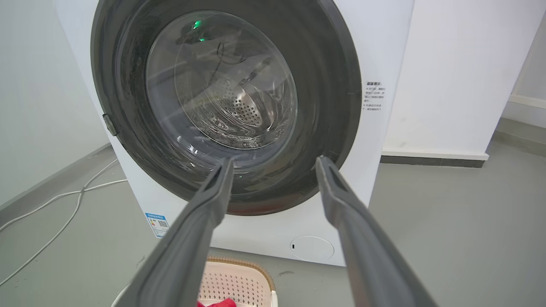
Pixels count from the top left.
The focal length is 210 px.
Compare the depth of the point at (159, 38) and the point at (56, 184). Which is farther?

The point at (56, 184).

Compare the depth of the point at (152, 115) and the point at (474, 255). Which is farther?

The point at (474, 255).

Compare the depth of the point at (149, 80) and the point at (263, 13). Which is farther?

The point at (149, 80).

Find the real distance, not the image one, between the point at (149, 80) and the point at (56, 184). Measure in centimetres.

About 110.4 cm.

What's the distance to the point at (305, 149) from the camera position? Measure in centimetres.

About 38.3 cm.

